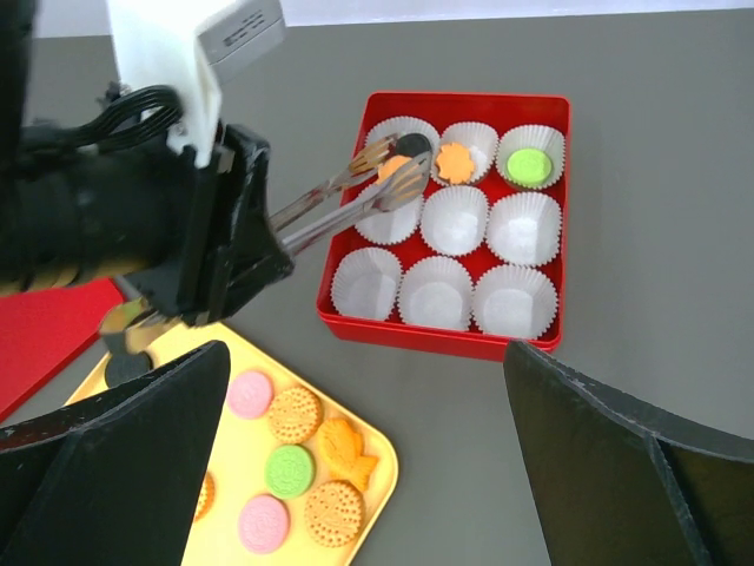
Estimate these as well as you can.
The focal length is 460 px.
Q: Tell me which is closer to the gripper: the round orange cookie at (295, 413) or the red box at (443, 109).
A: round orange cookie
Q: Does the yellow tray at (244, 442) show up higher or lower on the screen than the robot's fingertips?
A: lower
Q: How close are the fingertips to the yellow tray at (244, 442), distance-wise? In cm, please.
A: 30.9
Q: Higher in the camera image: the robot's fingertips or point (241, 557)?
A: the robot's fingertips
